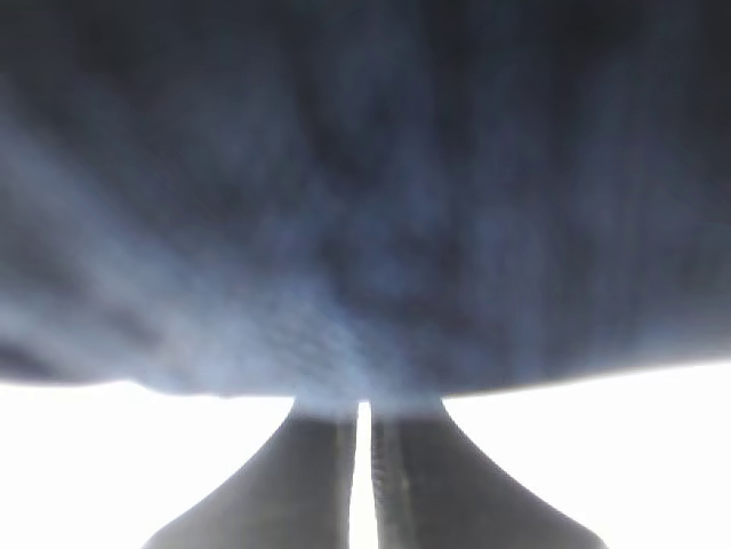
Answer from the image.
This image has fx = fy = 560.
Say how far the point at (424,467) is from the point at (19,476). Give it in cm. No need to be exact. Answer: Straight line: 28 cm.
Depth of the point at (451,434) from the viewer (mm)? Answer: Roughly 81 mm.
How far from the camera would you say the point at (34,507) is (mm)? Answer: Estimated at 268 mm.
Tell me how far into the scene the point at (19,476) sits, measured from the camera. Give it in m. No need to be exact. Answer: Maybe 0.27 m.
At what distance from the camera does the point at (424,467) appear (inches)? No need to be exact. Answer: About 3 in from the camera.
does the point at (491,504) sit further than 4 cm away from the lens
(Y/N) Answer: Y
